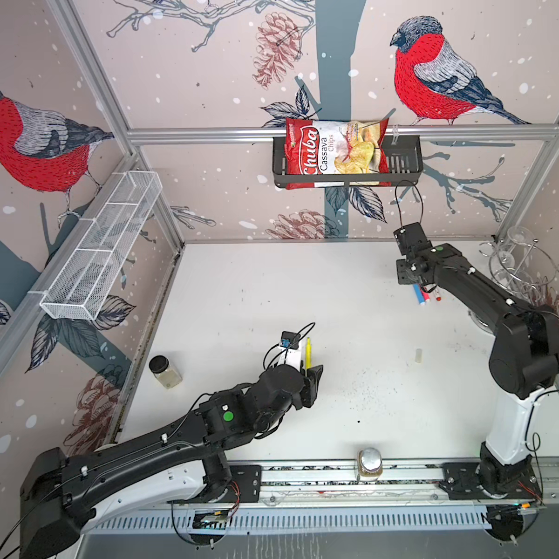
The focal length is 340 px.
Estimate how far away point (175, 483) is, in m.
0.585
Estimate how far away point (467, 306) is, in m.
0.602
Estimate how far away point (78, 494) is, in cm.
42.4
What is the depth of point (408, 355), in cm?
94.5
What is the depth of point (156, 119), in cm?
92.3
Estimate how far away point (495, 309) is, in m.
0.546
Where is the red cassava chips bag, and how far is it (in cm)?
(318, 153), 89.8 cm
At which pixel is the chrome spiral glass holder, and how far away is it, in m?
(519, 265), 1.162 m
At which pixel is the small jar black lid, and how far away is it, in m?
(158, 364), 0.831 m
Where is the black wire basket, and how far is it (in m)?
(406, 158), 0.963 m
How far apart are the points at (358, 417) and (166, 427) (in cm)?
48.5
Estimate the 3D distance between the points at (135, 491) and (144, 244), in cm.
74.7
